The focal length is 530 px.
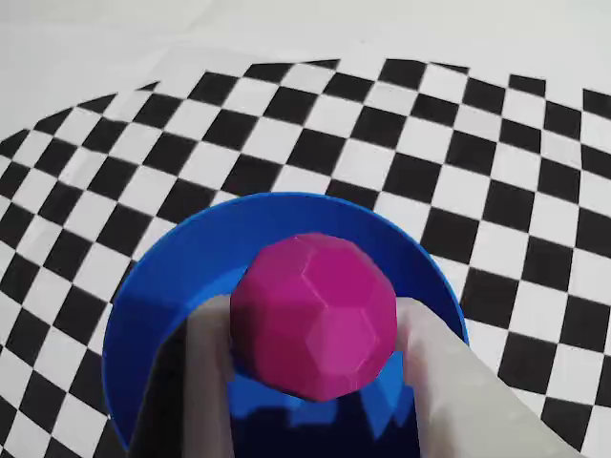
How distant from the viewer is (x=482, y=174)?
0.682ft

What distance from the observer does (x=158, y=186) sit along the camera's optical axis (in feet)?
0.68

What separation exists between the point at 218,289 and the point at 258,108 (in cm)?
8.8

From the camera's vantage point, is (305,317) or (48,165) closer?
(305,317)

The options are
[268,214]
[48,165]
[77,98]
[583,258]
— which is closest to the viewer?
[268,214]

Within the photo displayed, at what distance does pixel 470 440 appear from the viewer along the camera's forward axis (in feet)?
0.24

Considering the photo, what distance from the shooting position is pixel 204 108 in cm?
23.0

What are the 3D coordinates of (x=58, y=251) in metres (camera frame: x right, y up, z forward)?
(-0.121, -0.011, 0.192)

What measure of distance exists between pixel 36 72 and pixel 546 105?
0.954 feet

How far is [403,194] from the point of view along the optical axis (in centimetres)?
20.4

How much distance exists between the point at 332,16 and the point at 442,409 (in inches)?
9.24

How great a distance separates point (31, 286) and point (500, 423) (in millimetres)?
191

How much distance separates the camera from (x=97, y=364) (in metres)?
0.17

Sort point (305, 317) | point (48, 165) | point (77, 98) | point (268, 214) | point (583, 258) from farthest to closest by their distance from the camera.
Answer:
point (77, 98), point (48, 165), point (583, 258), point (268, 214), point (305, 317)

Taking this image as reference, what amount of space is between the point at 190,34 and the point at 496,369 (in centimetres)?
22.7

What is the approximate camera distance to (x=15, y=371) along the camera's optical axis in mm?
163

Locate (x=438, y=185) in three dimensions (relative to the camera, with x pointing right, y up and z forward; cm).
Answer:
(3.8, 1.6, 20.6)

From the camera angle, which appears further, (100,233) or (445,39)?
(445,39)

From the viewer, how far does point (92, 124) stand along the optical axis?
0.23 meters

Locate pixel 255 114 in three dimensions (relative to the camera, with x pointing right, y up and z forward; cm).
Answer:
(-3.9, 5.0, 22.7)

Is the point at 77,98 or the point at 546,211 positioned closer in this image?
the point at 546,211

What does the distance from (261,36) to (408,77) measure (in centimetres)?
8.2

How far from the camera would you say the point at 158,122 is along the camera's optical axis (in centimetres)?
22.7
